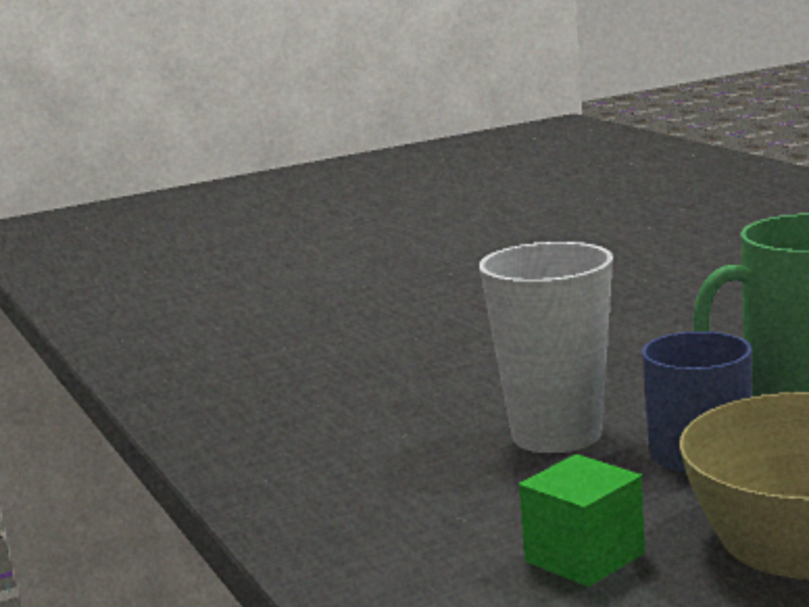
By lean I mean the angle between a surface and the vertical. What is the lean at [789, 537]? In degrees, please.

21 degrees.

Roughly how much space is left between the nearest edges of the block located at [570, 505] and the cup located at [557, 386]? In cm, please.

9.7 centimeters.

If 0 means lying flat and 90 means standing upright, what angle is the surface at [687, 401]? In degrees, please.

89 degrees.

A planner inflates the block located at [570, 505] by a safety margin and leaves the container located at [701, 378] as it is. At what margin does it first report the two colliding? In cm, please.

8.7 centimeters.

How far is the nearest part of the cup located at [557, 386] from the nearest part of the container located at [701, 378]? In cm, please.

2.6 centimeters.

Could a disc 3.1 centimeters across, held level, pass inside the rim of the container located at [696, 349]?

Yes.

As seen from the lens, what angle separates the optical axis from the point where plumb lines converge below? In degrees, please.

72 degrees.

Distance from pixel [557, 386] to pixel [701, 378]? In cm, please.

9.0 centimeters.

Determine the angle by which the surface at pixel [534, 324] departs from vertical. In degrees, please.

6 degrees.

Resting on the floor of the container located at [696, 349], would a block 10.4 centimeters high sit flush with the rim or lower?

No.

